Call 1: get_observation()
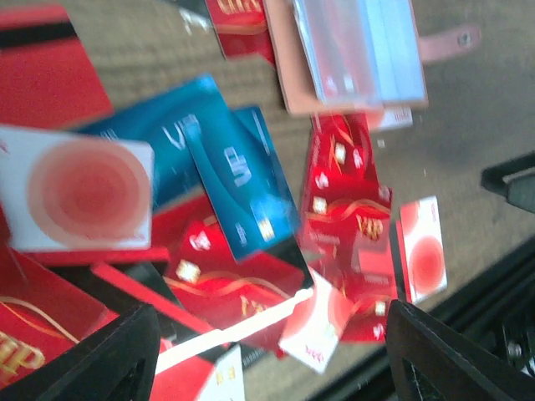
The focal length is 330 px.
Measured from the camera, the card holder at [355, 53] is 23.8cm away.
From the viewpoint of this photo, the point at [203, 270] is 18.6cm away.
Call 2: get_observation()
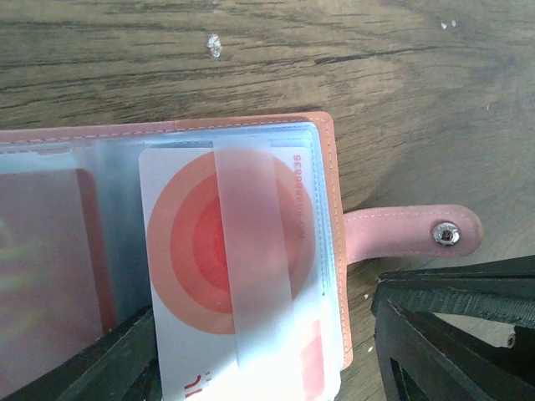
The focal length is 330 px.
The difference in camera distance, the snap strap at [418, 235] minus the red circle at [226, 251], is 2.5cm.
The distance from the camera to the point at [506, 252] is 21.3cm.
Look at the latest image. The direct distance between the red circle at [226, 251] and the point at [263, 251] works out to 1.1cm.
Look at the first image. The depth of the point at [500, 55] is 38.1cm.
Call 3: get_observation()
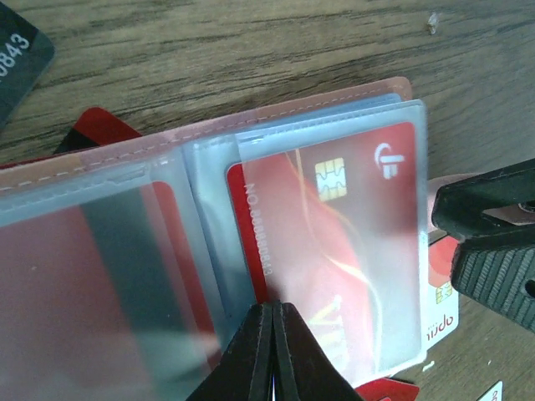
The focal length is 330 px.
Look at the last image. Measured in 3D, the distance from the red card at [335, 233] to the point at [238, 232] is 2.7cm.
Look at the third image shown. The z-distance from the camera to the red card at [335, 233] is 9.0cm.
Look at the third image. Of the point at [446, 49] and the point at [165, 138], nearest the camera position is the point at [165, 138].
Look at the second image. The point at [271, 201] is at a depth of 9.6cm.
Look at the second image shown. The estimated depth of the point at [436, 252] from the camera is 11.7cm.
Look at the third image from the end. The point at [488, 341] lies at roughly 34.4cm from the camera.
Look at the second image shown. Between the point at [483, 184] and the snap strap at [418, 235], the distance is 10.5cm.
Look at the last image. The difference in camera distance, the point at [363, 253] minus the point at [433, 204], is -2.7cm.
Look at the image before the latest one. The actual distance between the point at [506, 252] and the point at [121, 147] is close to 23.7cm.
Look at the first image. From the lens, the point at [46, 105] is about 15.1cm away.
